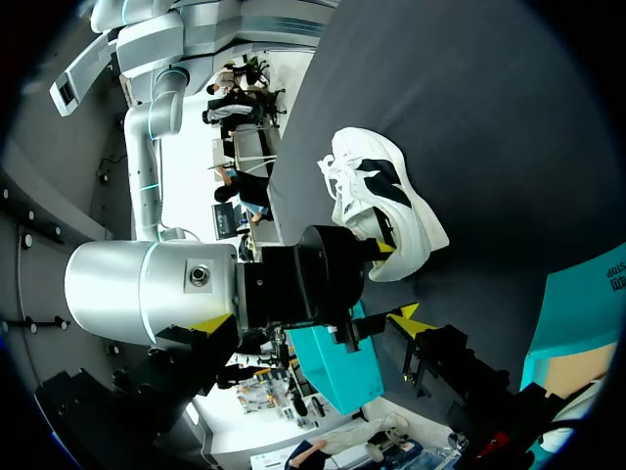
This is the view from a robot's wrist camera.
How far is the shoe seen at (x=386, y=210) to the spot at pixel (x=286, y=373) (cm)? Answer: 294.8
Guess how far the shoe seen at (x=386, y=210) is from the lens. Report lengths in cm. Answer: 24.7
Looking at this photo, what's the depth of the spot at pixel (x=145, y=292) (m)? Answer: 0.112
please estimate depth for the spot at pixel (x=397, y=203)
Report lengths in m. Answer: 0.247
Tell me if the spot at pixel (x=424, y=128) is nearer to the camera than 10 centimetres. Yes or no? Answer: No.
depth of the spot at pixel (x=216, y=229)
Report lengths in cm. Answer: 303.6
